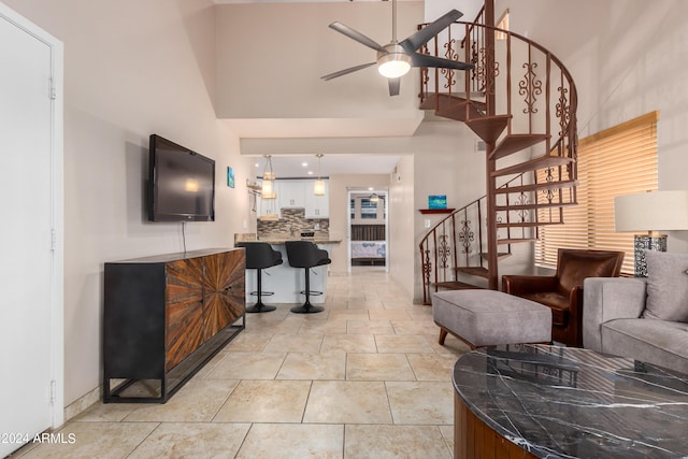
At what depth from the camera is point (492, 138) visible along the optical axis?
370cm

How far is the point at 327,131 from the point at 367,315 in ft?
8.41

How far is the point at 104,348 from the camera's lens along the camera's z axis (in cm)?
210

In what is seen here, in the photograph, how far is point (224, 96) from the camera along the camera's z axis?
4031mm

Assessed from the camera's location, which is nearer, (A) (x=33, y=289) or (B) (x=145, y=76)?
(A) (x=33, y=289)

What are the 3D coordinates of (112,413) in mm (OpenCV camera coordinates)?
(-1394, 1106, 1980)

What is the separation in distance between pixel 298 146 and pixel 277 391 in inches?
141

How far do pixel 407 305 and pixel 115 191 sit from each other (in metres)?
3.76

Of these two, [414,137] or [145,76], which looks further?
[414,137]

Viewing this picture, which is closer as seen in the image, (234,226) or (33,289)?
(33,289)

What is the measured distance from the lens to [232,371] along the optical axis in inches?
101

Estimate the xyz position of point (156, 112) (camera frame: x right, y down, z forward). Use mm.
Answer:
(-1567, -979, 2748)

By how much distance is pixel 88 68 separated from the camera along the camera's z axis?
2.03 m

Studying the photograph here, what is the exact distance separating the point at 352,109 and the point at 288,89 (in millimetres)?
812

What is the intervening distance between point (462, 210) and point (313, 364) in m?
3.21

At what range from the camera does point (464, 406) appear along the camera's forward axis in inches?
45.8

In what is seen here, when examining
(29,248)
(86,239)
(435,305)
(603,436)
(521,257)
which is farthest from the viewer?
(521,257)

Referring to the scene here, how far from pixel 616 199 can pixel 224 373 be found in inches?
128

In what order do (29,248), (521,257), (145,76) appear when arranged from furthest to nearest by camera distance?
(521,257) > (145,76) > (29,248)

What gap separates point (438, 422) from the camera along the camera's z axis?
184 cm

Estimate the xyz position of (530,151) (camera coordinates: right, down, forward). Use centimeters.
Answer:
(264, -111, 465)

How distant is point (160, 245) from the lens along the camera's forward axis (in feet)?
9.20

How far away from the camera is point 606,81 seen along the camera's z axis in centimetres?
330
